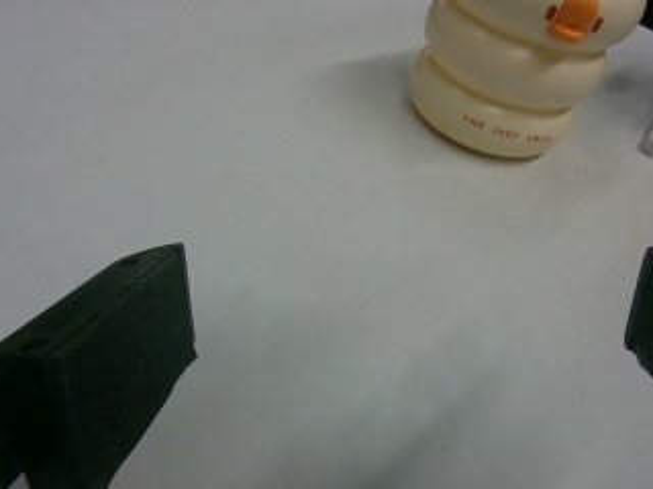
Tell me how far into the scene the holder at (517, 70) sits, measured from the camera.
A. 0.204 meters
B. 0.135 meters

A

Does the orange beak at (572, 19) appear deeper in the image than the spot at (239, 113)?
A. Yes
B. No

B

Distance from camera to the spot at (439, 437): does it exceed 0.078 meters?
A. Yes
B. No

A

